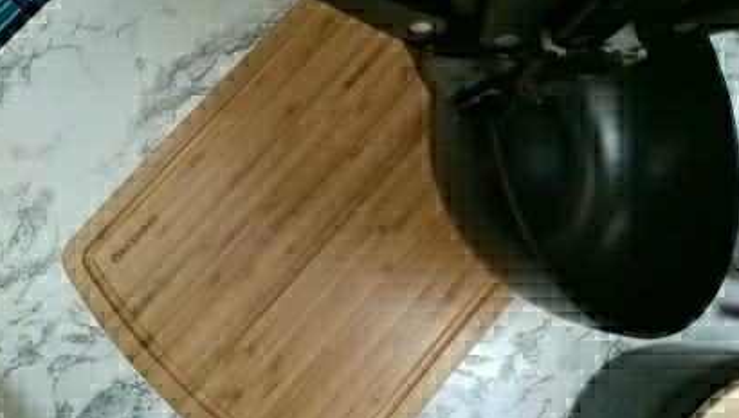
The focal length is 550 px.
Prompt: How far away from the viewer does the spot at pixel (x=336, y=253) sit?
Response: Estimated at 44.1 cm.

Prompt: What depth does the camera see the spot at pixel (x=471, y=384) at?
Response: About 42.6 cm from the camera.

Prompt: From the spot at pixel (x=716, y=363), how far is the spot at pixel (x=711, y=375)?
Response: It comes to 1.5 cm.

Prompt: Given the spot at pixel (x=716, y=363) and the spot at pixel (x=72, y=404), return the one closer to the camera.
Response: I'd say the spot at pixel (x=716, y=363).

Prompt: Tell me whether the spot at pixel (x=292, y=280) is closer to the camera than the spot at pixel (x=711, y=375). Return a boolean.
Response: false

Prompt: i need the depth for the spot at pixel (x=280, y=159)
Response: I'd estimate 45.7 cm.

